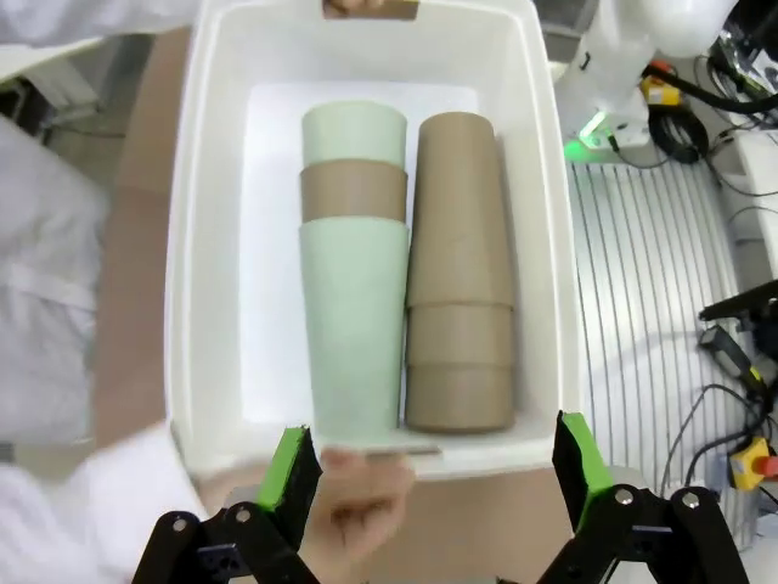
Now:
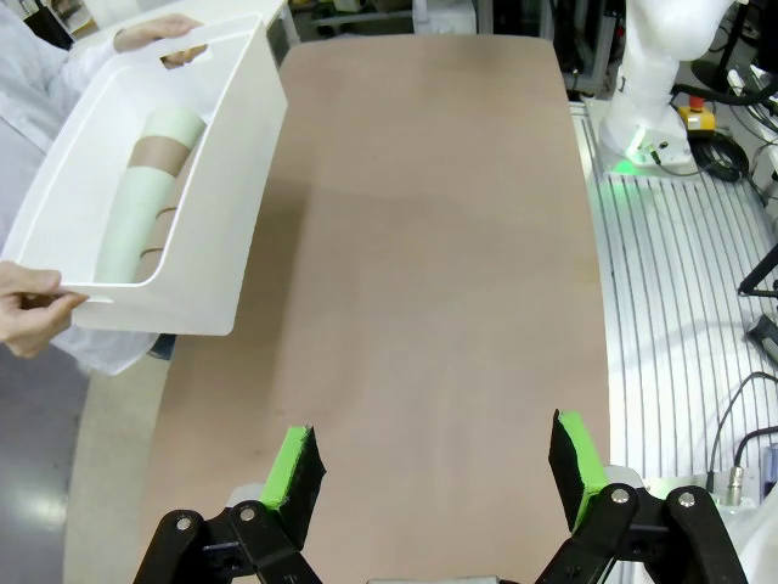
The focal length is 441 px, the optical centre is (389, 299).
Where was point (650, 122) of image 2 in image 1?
[613, 105]
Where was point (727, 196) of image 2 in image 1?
[685, 182]
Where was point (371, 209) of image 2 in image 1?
hidden
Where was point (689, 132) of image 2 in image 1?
[650, 108]
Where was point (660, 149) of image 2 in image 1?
[618, 130]
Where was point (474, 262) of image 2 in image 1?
hidden
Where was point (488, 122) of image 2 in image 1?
hidden
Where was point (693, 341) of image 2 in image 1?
[646, 358]
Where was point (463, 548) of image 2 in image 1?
out of view
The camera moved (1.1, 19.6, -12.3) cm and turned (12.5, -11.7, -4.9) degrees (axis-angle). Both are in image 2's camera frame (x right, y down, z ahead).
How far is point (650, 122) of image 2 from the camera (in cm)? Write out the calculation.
Same point in image 1: (613, 105)
Lens distortion: too large to triangulate
Depth ≈ 73.1 cm
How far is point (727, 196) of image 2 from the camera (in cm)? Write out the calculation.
Same point in image 1: (685, 182)
Lens distortion: too large to triangulate
Depth ≈ 75.3 cm
